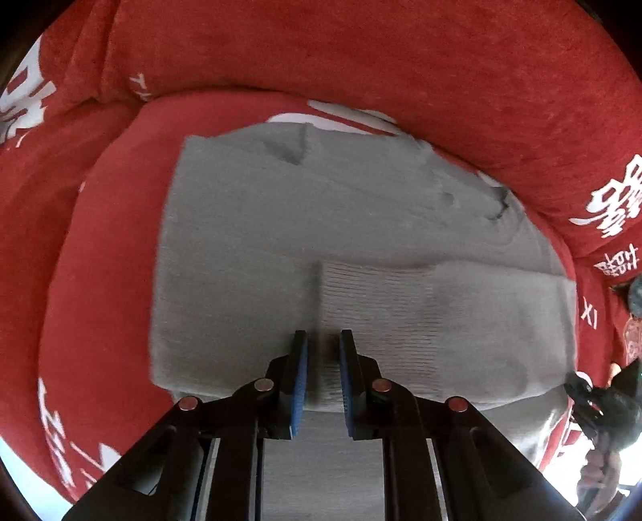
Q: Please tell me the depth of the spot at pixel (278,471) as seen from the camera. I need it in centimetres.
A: 10.9
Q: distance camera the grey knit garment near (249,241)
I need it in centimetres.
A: 13.4
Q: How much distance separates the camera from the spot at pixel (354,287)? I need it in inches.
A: 5.6
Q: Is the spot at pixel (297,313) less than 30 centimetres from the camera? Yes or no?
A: yes
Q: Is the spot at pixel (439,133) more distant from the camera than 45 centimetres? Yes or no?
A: no
